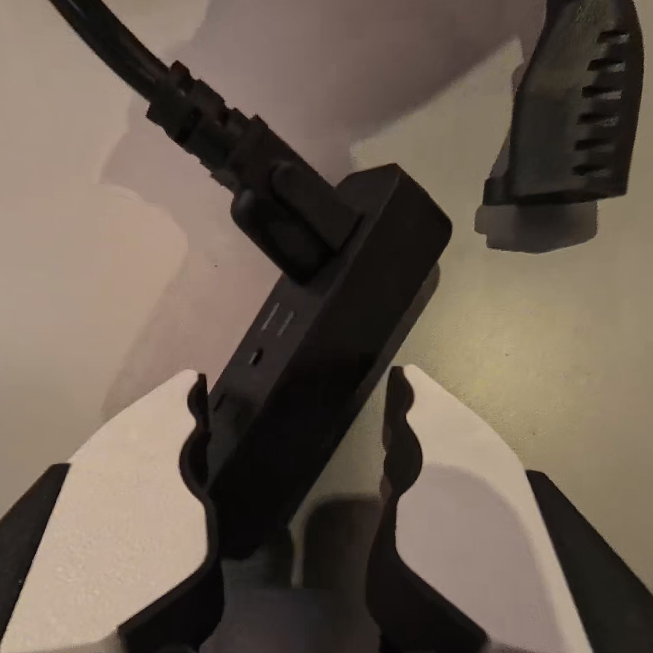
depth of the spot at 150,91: 11 cm
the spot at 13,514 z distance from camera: 7 cm
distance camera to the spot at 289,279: 14 cm
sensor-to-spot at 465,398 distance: 15 cm
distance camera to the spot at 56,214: 20 cm
